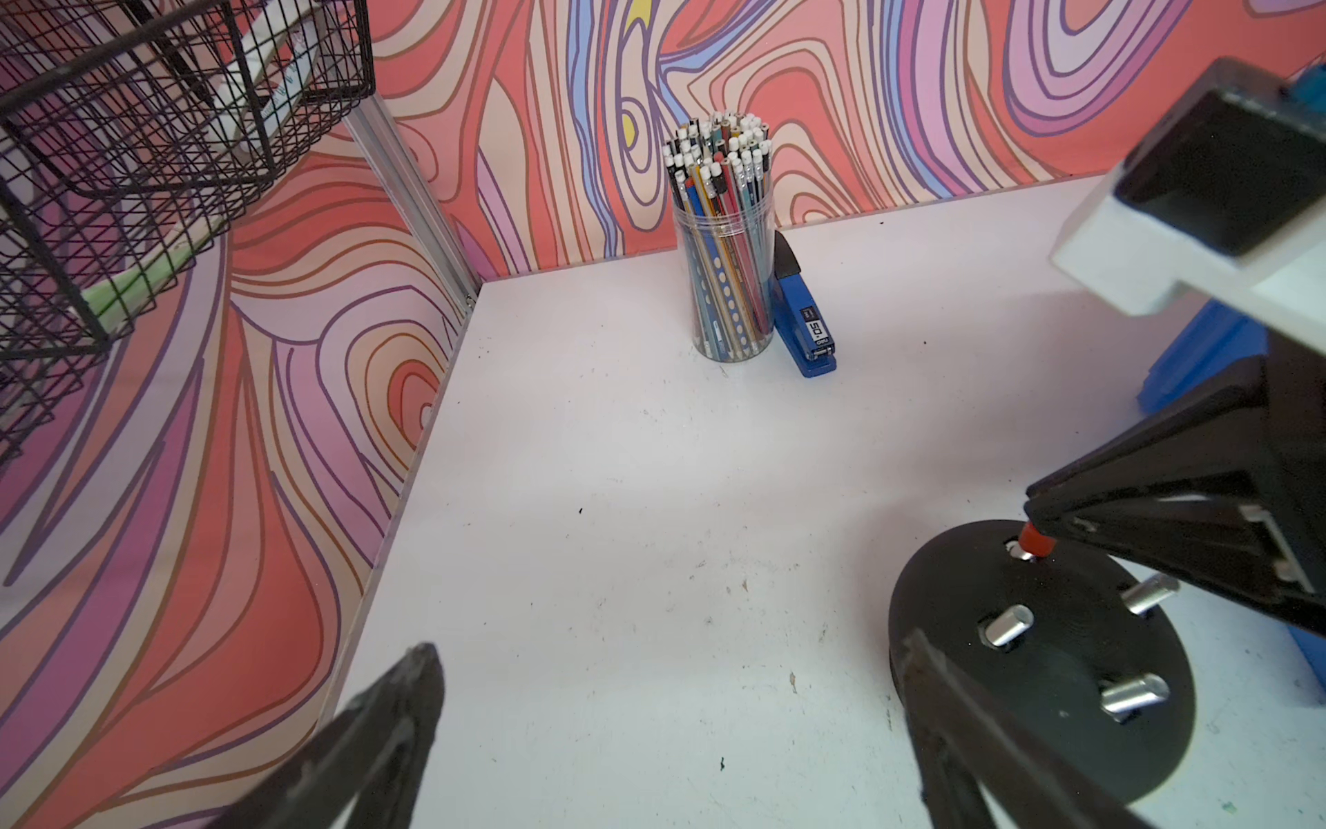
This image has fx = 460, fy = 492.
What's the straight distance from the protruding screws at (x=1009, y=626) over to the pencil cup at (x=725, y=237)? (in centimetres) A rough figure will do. 29 cm
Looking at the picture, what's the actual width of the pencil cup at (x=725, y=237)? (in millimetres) 79 mm
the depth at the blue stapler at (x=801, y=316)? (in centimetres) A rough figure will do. 43 cm
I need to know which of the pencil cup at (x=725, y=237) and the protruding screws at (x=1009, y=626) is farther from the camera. the pencil cup
